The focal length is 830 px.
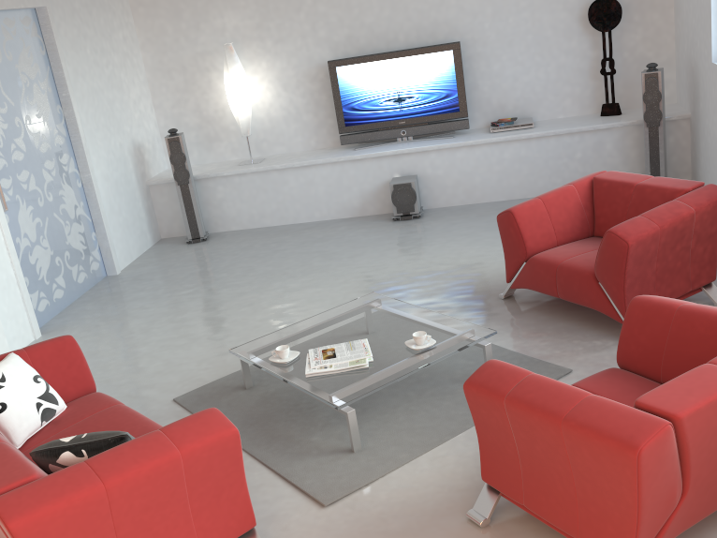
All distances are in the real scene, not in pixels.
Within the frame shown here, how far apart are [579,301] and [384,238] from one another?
2919 millimetres

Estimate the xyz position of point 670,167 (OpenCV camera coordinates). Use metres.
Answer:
(3.02, -0.98, 8.01)

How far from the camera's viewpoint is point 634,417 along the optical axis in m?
2.71

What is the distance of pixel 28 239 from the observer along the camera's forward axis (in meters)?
6.79

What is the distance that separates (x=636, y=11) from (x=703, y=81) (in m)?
1.37

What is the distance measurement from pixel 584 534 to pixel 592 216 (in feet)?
10.2

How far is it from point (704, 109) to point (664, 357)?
4397mm

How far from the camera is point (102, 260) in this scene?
7944mm

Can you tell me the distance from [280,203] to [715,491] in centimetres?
631

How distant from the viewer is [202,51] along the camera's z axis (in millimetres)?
8943

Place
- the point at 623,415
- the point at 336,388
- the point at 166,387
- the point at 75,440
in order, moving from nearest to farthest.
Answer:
the point at 623,415 < the point at 75,440 < the point at 336,388 < the point at 166,387

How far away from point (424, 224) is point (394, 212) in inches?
15.9

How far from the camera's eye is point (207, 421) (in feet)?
10.8

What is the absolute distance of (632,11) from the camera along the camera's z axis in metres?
8.17

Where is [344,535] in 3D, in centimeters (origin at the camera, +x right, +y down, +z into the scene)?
(-6, 114, 354)

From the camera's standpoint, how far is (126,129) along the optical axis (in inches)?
336

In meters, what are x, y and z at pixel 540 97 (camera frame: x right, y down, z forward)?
(1.87, -1.77, 8.57)

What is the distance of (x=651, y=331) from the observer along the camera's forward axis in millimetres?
3641

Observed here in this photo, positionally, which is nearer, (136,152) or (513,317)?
(513,317)

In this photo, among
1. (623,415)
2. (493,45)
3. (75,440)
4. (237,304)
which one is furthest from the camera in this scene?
(493,45)

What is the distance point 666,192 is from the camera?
17.1ft

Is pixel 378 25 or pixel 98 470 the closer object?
pixel 98 470

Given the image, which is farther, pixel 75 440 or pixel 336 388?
pixel 336 388
